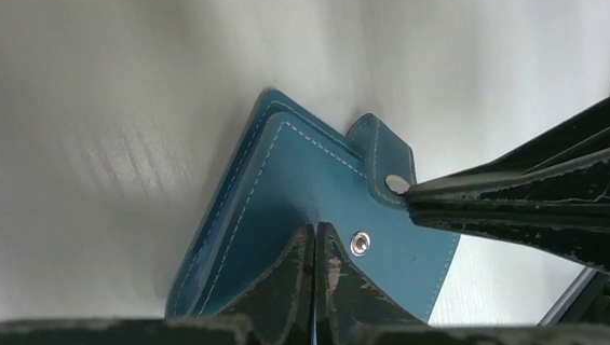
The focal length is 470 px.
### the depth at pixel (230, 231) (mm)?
approx. 139 mm

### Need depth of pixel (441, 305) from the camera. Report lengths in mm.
approx. 231 mm

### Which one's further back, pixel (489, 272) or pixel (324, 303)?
pixel (489, 272)

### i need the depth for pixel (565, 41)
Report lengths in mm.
approx. 285 mm

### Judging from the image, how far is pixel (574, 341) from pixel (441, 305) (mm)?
approx. 212 mm

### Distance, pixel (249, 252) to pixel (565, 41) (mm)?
approx. 253 mm

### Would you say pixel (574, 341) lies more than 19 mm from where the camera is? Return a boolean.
true

